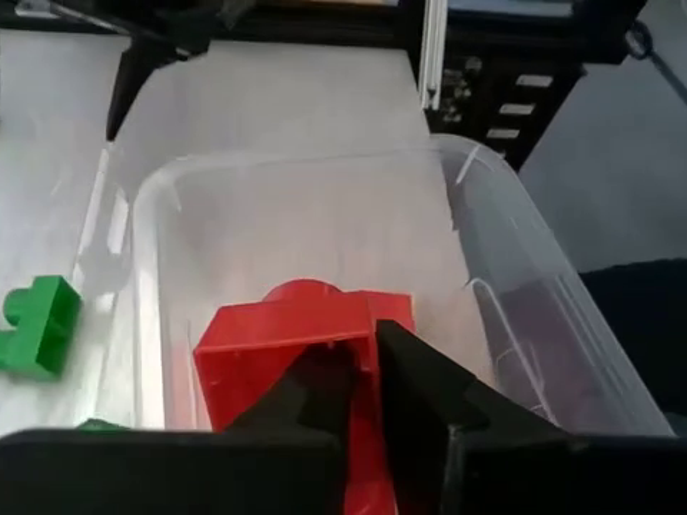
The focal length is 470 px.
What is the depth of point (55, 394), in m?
0.30
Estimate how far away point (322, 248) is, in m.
0.39
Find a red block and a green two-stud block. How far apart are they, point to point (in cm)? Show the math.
Red block: at (335, 322), depth ~ 9.4 cm
Green two-stud block: at (26, 351), depth ~ 28.5 cm
Offset in the image plane ~ 18.5 cm
Depth offset = 28.5 - 9.4 = 19.1 cm
Straight-line distance = sqrt(offset in the image plane**2 + depth offset**2) = sqrt(18.5**2 + 19.1**2) = 26.6 cm
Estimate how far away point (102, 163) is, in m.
0.42
